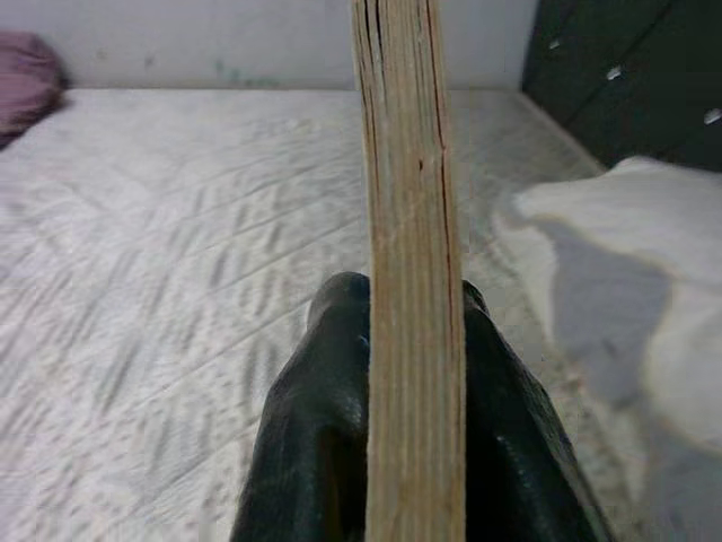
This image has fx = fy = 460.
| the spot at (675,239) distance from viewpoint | 0.450 metres |
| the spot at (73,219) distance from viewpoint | 0.736 metres |
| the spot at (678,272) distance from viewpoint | 0.422 metres |
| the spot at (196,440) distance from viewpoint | 0.438 metres |
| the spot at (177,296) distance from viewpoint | 0.597 metres |
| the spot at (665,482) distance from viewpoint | 0.359 metres |
